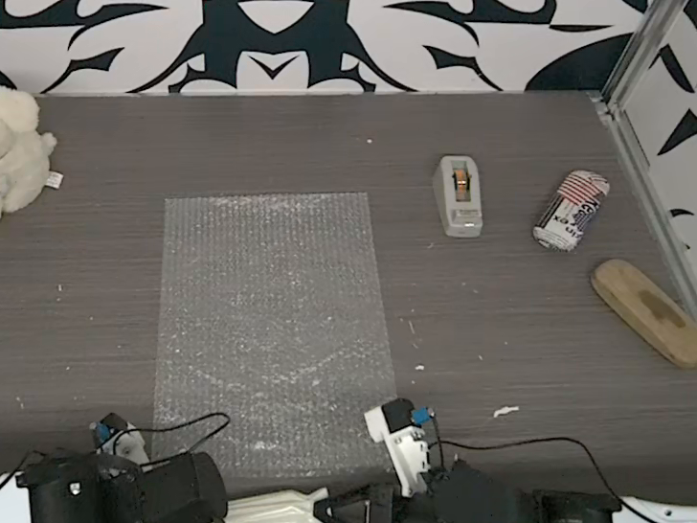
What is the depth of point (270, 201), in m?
1.080
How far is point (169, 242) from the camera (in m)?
1.043
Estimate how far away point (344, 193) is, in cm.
107.9
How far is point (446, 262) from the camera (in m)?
1.039
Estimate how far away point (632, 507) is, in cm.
59.0
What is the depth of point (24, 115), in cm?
96.9
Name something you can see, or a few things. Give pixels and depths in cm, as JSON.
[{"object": "grey tape dispenser", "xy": [460, 181], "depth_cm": 105.5}]
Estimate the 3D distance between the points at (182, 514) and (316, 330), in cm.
41.4
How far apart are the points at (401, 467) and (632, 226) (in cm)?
61.1
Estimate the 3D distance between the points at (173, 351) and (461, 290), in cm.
40.3
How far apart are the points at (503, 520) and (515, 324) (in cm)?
43.1
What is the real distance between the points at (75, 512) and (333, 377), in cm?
43.5
